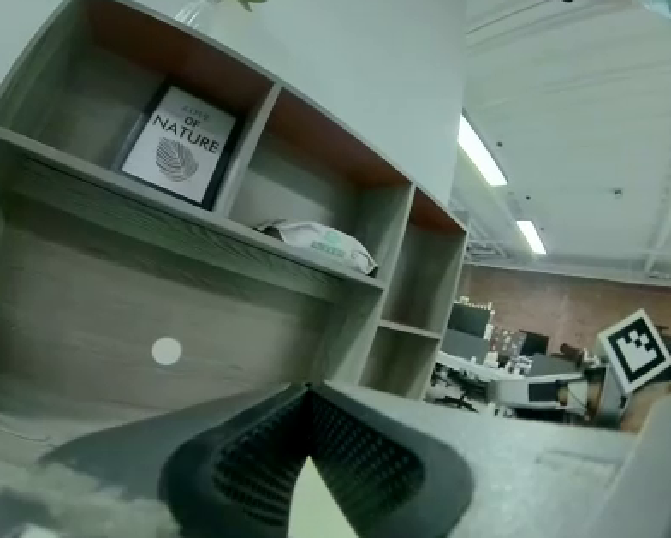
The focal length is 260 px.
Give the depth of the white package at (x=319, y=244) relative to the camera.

About 39.1 centimetres from the camera.

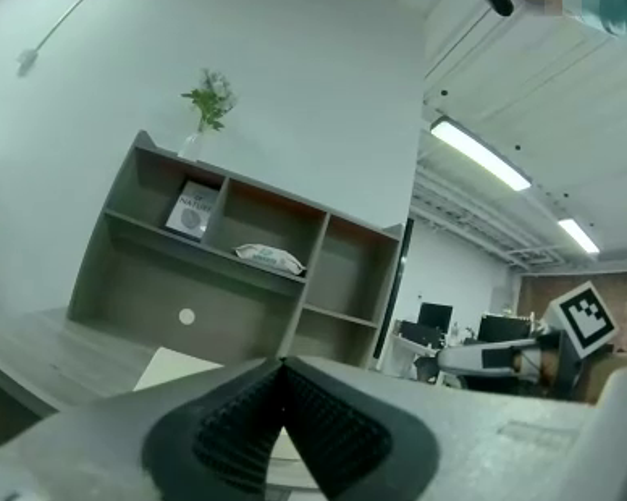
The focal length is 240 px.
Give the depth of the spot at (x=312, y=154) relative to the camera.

About 85.6 centimetres from the camera.

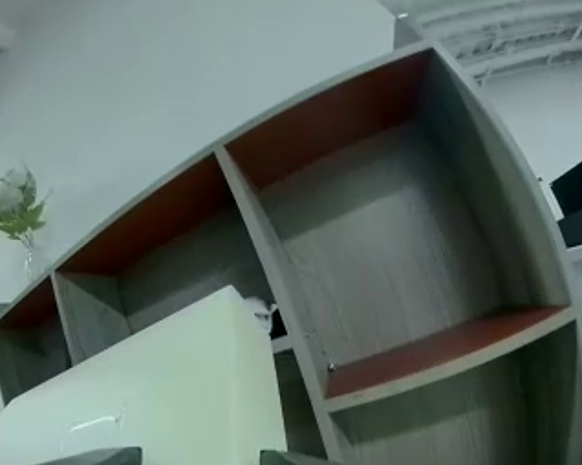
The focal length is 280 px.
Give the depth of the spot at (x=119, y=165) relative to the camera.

About 50.1 centimetres from the camera.

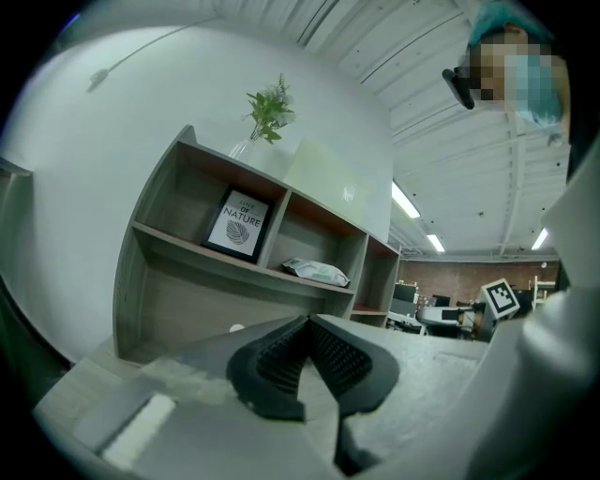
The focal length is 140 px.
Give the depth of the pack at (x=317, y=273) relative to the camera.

About 39.1 centimetres from the camera.

